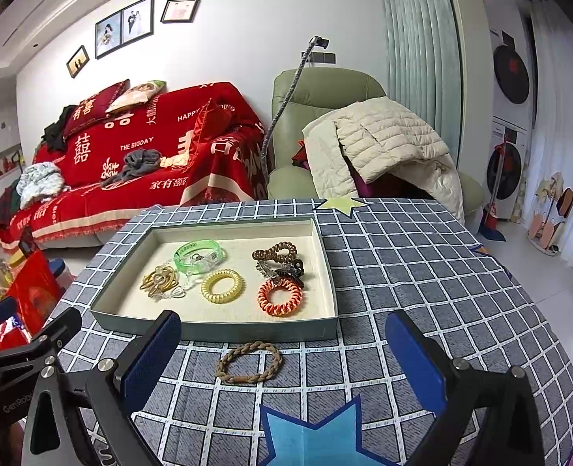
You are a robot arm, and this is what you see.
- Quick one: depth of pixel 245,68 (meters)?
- Around 1.515 m
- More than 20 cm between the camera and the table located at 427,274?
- Yes
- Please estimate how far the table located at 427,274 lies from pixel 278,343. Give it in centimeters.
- Around 23.2 cm
